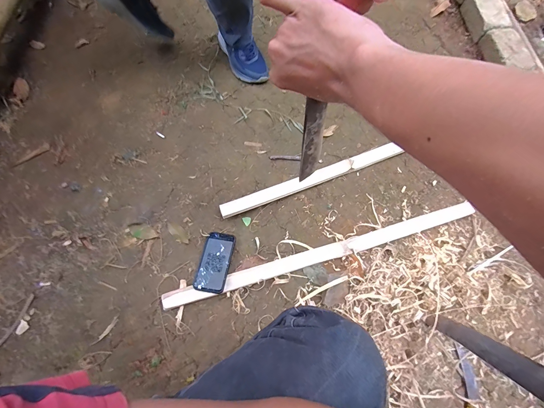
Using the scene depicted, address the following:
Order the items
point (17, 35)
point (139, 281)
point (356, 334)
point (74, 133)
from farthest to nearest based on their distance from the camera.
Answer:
point (17, 35), point (74, 133), point (139, 281), point (356, 334)

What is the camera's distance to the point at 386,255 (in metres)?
0.76

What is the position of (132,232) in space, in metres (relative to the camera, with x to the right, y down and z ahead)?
(-0.388, 0.080, 0.772)

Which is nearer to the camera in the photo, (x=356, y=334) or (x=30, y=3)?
(x=356, y=334)

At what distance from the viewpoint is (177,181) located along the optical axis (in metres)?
0.82

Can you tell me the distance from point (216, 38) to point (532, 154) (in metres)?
1.25

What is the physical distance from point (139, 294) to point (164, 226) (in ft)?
0.62

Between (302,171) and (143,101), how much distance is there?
28.99 inches

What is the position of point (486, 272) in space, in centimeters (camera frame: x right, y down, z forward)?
(56.2, 17.8, 72.5)

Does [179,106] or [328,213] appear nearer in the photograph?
[328,213]

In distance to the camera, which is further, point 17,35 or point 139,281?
point 17,35

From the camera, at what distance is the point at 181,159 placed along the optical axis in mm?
860

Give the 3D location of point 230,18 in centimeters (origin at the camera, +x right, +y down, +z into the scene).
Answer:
(-13.1, -58.5, 87.3)

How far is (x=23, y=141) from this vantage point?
34.94 inches

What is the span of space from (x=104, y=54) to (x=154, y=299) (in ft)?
3.18

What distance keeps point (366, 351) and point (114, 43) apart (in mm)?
1316

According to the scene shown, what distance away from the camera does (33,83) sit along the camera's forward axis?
95.3cm

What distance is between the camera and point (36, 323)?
684 millimetres

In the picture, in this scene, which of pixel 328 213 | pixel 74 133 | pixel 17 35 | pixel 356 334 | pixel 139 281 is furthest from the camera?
pixel 17 35

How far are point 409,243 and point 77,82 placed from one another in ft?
4.05

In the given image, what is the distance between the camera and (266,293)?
0.72 meters

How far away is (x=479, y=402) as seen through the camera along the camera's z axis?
614 mm

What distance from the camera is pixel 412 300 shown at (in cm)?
69.4
